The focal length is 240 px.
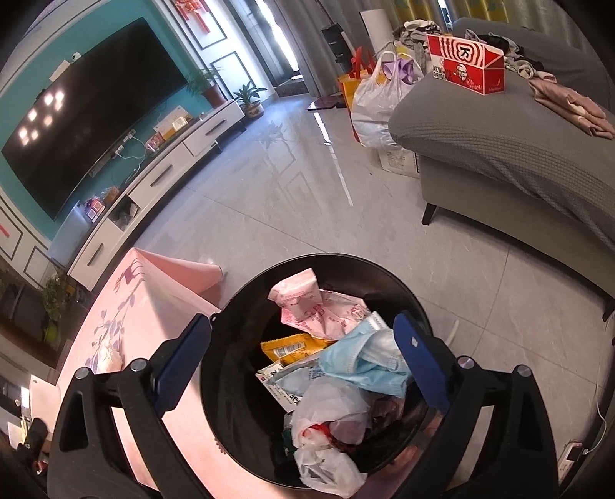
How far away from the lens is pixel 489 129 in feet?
0.955

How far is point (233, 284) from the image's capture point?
858mm

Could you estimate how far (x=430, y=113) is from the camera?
1.275ft

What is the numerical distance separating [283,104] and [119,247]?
1.967m

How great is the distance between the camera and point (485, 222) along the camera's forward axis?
482 mm

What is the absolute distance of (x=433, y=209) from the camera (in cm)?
63.1

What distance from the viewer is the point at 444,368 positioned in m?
0.065

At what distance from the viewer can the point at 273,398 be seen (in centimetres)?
27.6

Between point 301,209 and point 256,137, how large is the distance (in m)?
1.098

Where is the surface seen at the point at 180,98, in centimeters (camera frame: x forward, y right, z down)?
(156.7, -110.2, -134.5)

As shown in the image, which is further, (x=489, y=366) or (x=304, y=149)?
(x=304, y=149)

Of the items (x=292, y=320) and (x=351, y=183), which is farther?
(x=351, y=183)

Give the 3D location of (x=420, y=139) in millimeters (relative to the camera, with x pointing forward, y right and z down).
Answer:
(408, 237, -227)

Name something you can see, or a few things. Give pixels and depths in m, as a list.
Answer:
- table [154, 307]: 0.315 m
- blue mask [365, 357]: 0.160 m
- trash bin [246, 384]: 0.254 m

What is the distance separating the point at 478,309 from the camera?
47.6 centimetres

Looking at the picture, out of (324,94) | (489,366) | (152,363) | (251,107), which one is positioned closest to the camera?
(152,363)

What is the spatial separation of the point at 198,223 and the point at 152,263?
73.9 cm

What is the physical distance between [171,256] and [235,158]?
0.866 metres
